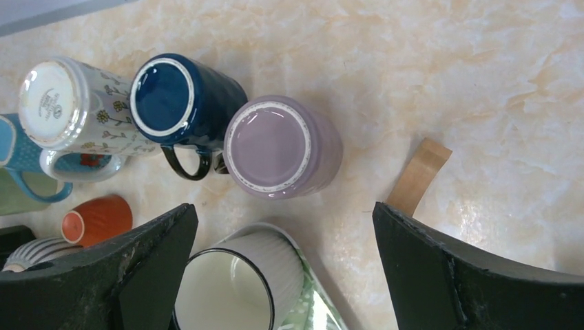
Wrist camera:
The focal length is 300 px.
[request] Measured against the orange mug @ x=98, y=220, does the leaf-print tray @ x=315, y=315 sit left or right in the frame?
[A] left
[B] right
[reply] B
[request] Would the fingertips go beyond being level with the orange mug @ x=98, y=220 if the gripper moved 42 mm the way it points?
[A] No
[B] Yes
[reply] A
[request] Seen in this image, does the gripper lie left or right of the green mug @ x=17, y=203?
[A] right
[B] left
[reply] A
